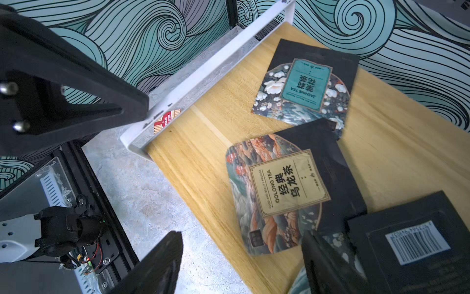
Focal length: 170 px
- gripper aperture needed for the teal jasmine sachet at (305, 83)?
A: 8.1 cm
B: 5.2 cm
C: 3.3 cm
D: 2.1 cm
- A: 8.1 cm
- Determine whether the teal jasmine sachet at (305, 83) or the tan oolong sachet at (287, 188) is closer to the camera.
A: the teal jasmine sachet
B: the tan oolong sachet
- B: the tan oolong sachet
